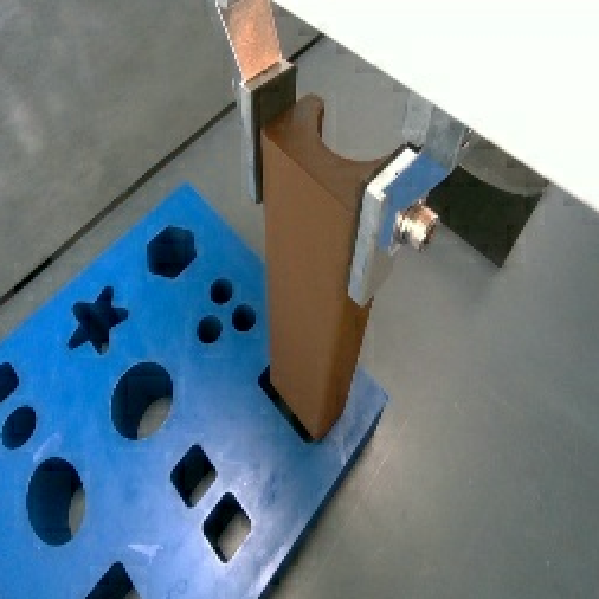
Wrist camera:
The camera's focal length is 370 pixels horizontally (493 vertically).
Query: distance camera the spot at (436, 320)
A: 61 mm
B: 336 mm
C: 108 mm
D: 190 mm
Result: B
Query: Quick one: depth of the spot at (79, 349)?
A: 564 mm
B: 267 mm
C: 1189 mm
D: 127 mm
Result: B
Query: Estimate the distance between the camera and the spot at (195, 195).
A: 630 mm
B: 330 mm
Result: B
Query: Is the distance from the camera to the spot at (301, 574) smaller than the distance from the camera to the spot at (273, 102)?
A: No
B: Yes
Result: A
